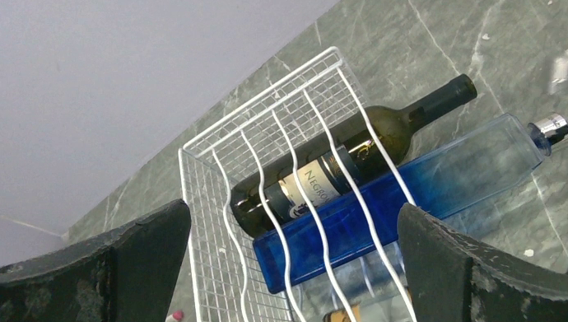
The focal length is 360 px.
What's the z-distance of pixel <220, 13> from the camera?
22.1 in
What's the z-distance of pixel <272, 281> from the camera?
13.8 in
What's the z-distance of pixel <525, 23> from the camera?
15.8 in
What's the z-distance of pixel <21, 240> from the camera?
26.8 in
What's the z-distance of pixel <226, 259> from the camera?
19.3 in
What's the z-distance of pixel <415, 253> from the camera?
4.7 in
